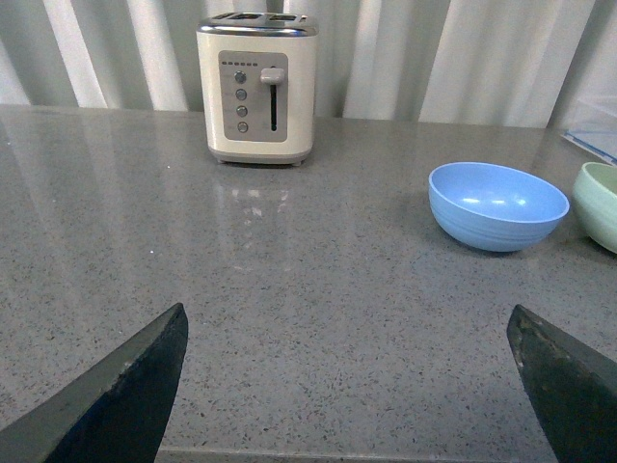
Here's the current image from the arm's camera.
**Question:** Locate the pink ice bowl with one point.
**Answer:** The camera can't see the pink ice bowl from here.

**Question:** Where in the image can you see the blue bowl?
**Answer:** (497, 204)

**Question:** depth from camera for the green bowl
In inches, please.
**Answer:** 14.4 in

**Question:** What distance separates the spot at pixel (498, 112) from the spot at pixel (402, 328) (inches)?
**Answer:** 26.2 in

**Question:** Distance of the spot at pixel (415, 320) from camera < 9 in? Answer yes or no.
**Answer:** no

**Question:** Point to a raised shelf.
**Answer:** The camera can't see the raised shelf from here.

